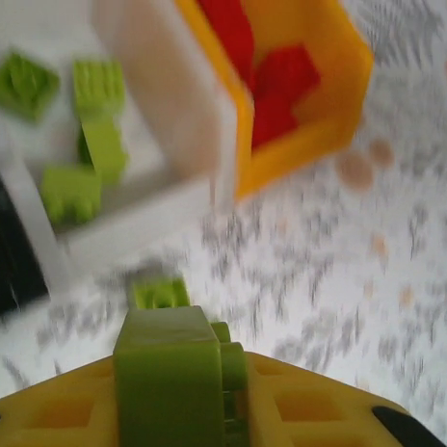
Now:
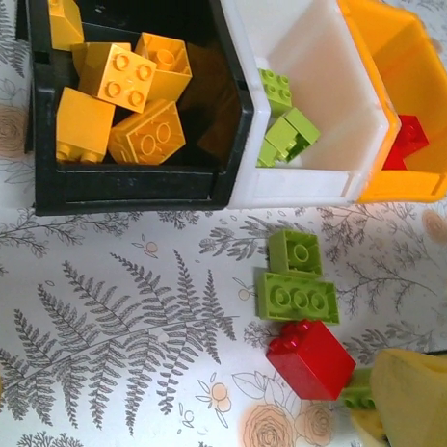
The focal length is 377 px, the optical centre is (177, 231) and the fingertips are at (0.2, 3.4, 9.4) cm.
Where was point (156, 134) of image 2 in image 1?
out of view
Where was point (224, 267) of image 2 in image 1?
[76, 353]
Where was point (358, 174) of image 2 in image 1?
[221, 176]
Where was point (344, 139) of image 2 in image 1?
[194, 135]
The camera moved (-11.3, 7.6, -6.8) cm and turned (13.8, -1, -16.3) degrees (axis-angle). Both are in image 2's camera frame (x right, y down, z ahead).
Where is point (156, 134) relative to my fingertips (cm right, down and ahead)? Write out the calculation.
Match in image 1: out of view, so can't triangulate
Depth by eye ≈ 24.7 cm
Right of the camera = (x − centre x) × depth ÷ focal length = (156 − 177) × 24.7 ÷ 377 = -1.4 cm
Down from the camera = (y − centre y) × depth ÷ focal length = (134 − 231) × 24.7 ÷ 377 = -6.4 cm
From the fingertips = (right, down, depth) − fingertips = (-1.4, -6.4, 24.7) − (0.2, 3.4, 9.4) = (-1.6, -9.8, 15.3) cm
Between the fingers? no
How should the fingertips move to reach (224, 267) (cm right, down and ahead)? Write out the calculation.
Match in image 1: (76, 353)
Lens distortion: small
Without the rotation = (76, 353) rotated by (-13.8, 1, 16.3) degrees = (26, 424)
Parallax in x = 26 − 224 = -198 px
Pixels from centre = 26 − 177 = -151 px
Depth = (focal length × move right − pixels from centre × move ahead) ÷ parallax = (377 × (-11.3) − (-151) × (-6.8)) ÷ (-198) = (-4260.1 − 1026.8) ÷ (-198) = -5286.9 ÷ (-198) = 26.7 cm
Right of the camera = (x − centre x) × depth ÷ focal length = (224 − 177) × 26.7 ÷ 377 = 3.3 cm
Down from the camera = (y − centre y) × depth ÷ focal length = (267 − 231) × 26.7 ÷ 377 = 2.5 cm
From the fingertips = (right, down, depth) − fingertips = (3.3, 2.5, 26.7) − (0.2, 3.4, 9.4) = (3.1, -0.9, 17.3) cm
Between the fingers? no
